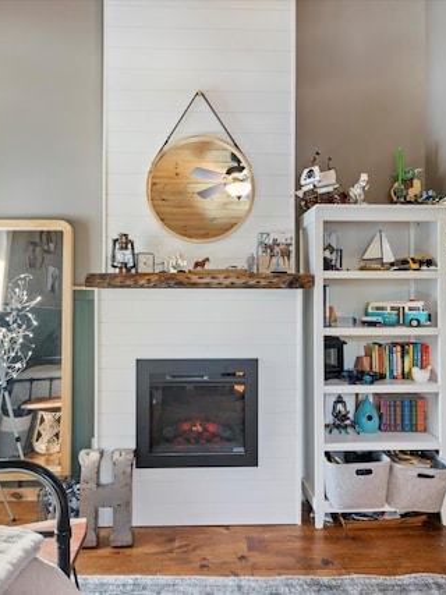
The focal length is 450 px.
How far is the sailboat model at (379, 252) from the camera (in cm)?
282.0
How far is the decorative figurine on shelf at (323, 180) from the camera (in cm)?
266.8
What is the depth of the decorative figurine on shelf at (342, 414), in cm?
282.2
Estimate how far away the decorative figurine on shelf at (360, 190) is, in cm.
267.2
